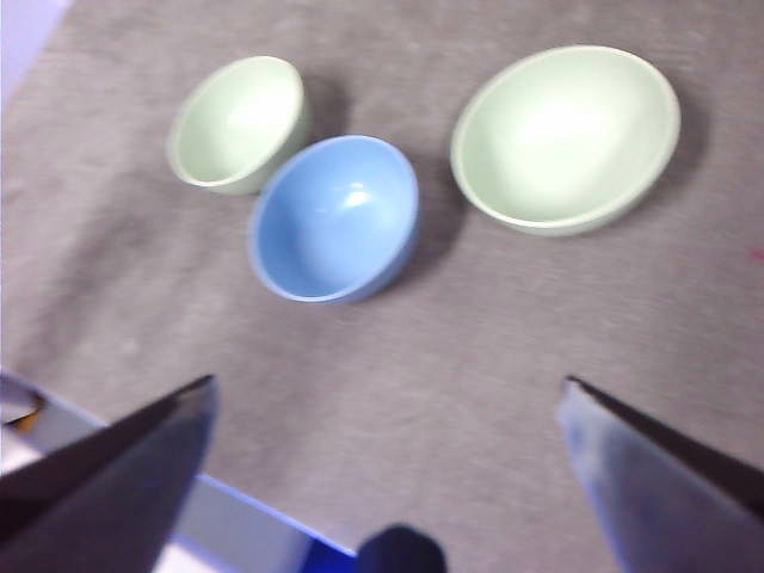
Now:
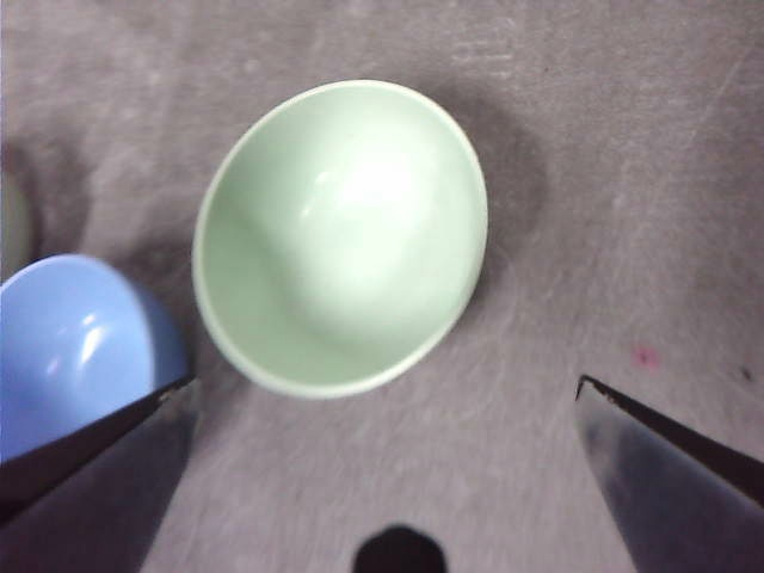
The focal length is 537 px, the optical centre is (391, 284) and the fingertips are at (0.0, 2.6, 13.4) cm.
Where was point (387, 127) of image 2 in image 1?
[605, 82]
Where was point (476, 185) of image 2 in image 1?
[669, 122]
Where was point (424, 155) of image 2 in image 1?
[627, 103]
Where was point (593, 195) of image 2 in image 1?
[742, 150]
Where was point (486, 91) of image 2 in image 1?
[673, 77]
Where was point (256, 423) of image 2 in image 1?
[455, 273]
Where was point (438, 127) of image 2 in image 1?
[649, 79]
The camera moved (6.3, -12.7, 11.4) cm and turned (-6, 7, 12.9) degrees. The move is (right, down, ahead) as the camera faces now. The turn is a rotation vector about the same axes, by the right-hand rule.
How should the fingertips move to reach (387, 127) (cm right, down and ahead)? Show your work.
In image 1: (605, 82)
Lens distortion: small
Corrected for the turn = (605, 82) rotated by (6, -7, -12.9) degrees = (485, -13)
Shift in y = -13 - 127 = -140 px
Pixels from centre = -13 - 284 = -297 px
Depth = (focal length * move down - pixels from centre * move ahead) / shift = (537 * (-12.7) - (-297) * 11.4) / (-140) = (-6819.9 - (-3385.8)) / (-140) = -3434.1 / (-140) = 24.5 cm
Right of the camera = (x - centre x) * depth / focal length = (387 - 391) * 24.5 / 537 = -0.2 cm
Down from the camera = (y - centre y) * depth / focal length = (127 - 284) * 24.5 / 537 = -7.2 cm
Offset = (right, down, depth) - fingertips = (-0.2, -7.2, 24.5) - (0.0, 2.6, 13.4) = (-0.2, -9.8, 11.1) cm
Is that point where the fingertips would close? no
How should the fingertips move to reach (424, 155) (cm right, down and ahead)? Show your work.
In image 1: (627, 103)
Lens distortion: small
Corrected for the turn = (627, 103) rotated by (6, -7, -12.9) degrees = (510, 5)
Shift in y = 5 - 155 = -150 px
Pixels from centre = 5 - 284 = -279 px
Depth = (focal length * move down - pixels from centre * move ahead) / shift = (537 * (-12.7) - (-279) * 11.4) / (-150) = (-6819.9 - (-3180.6)) / (-150) = -3639.3 / (-150) = 24.3 cm
Right of the camera = (x - centre x) * depth / focal length = (424 - 391) * 24.3 / 537 = 1.5 cm
Down from the camera = (y - centre y) * depth / focal length = (155 - 284) * 24.3 / 537 = -5.8 cm
Offset = (right, down, depth) - fingertips = (1.5, -5.8, 24.3) - (0.0, 2.6, 13.4) = (1.5, -8.4, 10.9) cm
Is that point where the fingertips would close? no
